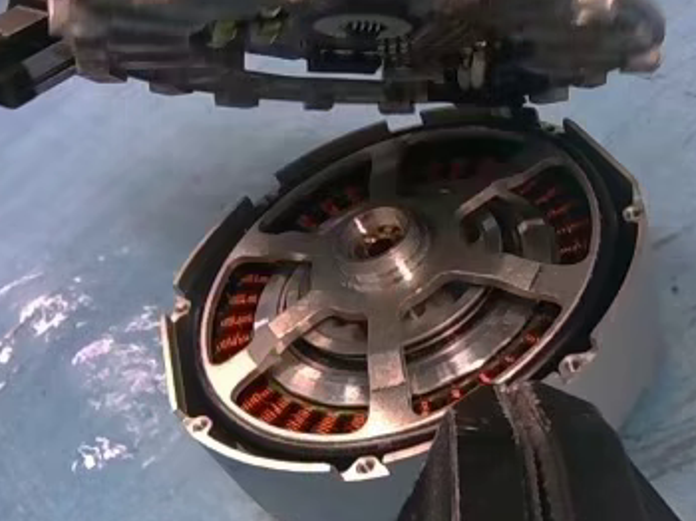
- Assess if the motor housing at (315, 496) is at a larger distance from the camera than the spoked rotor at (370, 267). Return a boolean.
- False
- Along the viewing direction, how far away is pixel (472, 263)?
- 130 mm
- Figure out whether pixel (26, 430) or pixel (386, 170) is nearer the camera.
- Pixel (386, 170)
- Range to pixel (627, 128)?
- 200 mm
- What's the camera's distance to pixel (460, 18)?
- 102 mm
